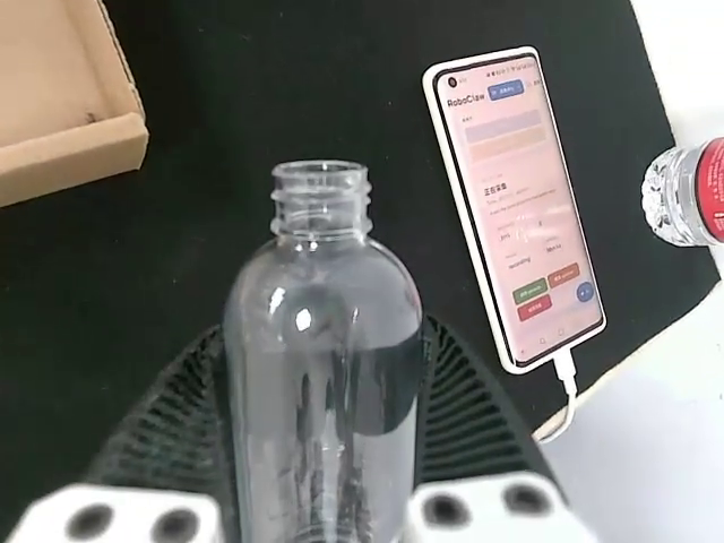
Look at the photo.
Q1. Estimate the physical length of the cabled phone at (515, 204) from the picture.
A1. 161 mm.

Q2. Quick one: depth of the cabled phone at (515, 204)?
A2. 268 mm.

